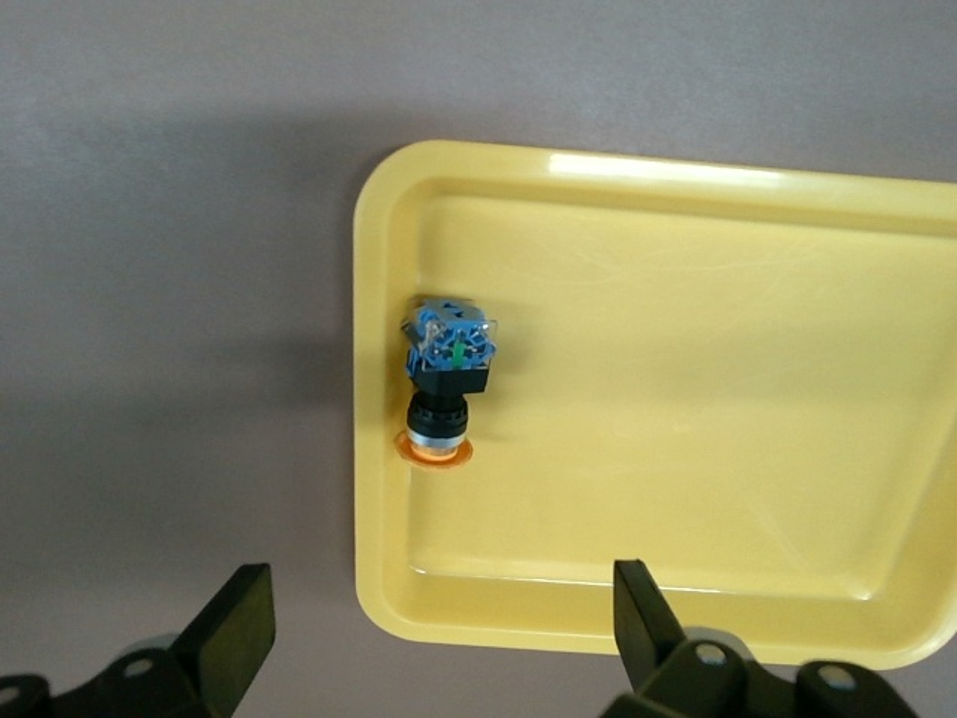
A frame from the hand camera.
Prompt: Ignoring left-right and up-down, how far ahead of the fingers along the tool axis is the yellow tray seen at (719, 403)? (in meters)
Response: 0.138 m

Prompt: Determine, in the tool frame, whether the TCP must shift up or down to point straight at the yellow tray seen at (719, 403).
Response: up

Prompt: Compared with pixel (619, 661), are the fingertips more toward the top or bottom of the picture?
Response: top

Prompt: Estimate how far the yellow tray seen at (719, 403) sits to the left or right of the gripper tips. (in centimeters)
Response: 13.6 cm right

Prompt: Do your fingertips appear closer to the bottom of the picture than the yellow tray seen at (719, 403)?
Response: yes

